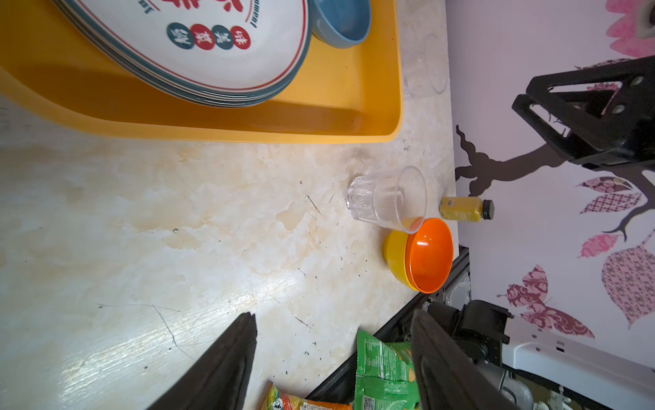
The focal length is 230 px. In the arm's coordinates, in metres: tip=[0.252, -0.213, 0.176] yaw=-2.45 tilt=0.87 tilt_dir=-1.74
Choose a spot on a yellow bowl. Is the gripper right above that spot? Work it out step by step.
Yellow bowl: pixel (393, 255)
Spot straight below the gripper: (209, 261)
Error right in the image ≈ 0.262 m
Error up in the image ≈ -0.024 m (as if seen from straight overhead; perspective puts the point's pixel above the landing spot)
Image right, in the arm's axes = (cos(yaw), sin(yaw)) = (cos(-2.45), sin(-2.45)) = (-0.770, -0.638)
Image up, in the arm's axes = (-sin(yaw), cos(yaw)) = (0.638, -0.770)
Move = error right × image right + error up × image up = 0.262 × (-0.770, -0.638) + (-0.024) × (0.638, -0.770) = (-0.217, -0.149) m
Target = tip + move = (0.252, -0.213) + (-0.217, -0.149) = (0.035, -0.362) m
Length of the move = √((-0.217)² + (-0.149)²) = 0.263 m
Lined up (within 0.02 m)? 0.263 ≥ 0.02, so no
